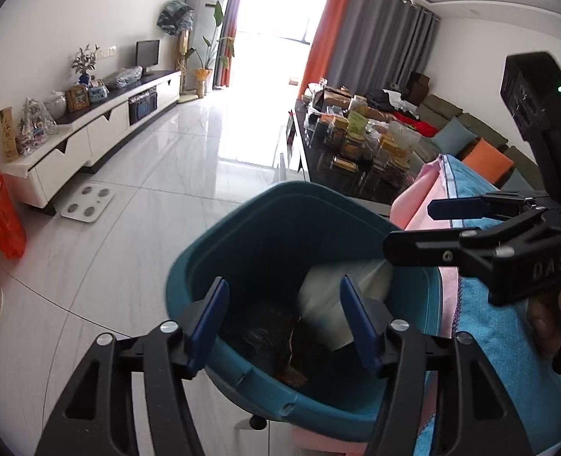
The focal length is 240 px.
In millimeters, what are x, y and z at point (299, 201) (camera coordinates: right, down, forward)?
(17, -24, 215)

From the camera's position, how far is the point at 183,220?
1.066 meters

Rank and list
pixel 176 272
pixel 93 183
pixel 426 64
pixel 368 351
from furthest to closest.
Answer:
pixel 426 64, pixel 93 183, pixel 176 272, pixel 368 351

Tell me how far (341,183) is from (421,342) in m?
0.771

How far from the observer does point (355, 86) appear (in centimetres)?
319.1

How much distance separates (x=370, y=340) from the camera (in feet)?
0.227

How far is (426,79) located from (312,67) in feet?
6.123

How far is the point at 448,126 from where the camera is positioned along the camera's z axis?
1.857m

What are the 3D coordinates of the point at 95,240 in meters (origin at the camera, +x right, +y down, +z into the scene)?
(-0.854, 0.064, 0.834)

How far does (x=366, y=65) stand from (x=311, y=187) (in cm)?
399.5

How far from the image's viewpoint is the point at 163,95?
6.209 ft

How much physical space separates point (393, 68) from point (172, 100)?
3.411m

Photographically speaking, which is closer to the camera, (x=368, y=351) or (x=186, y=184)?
(x=368, y=351)

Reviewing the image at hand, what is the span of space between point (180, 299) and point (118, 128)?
6.010ft

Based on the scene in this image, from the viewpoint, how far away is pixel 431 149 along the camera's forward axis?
1.713m

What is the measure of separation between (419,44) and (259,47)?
273.6 centimetres

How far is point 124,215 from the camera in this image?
3.239ft

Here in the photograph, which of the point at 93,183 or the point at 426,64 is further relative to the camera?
the point at 426,64

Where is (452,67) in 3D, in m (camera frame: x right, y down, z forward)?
(2.527, -2.320, 2.100)

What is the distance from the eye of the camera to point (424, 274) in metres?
0.185

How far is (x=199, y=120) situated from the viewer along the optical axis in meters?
2.079

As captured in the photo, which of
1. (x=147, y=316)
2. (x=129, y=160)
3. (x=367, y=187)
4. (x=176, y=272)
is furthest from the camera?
(x=129, y=160)

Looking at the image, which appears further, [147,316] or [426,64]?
[426,64]
